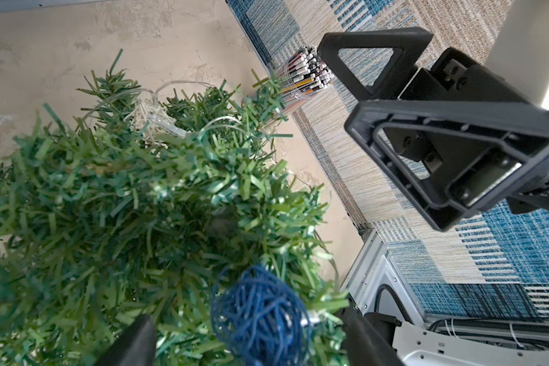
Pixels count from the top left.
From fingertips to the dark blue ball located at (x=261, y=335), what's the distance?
0.006 metres

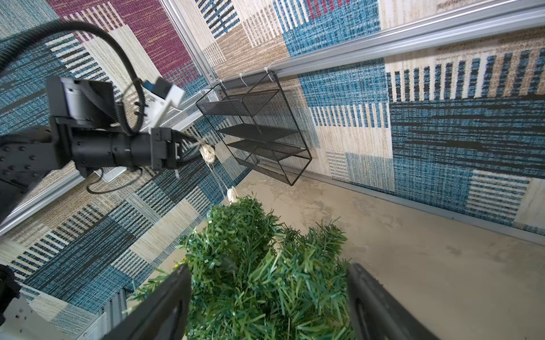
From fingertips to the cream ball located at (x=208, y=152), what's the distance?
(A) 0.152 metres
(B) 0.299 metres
B

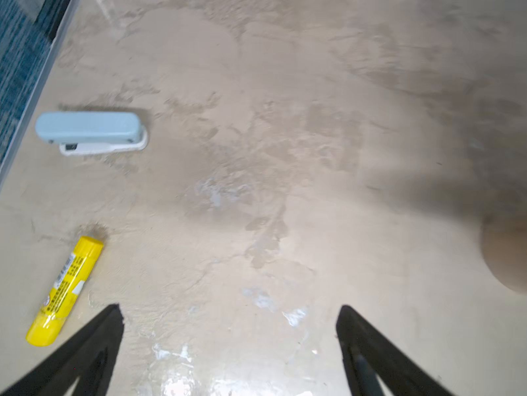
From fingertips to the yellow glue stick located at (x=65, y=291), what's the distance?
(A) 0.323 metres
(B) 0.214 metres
B

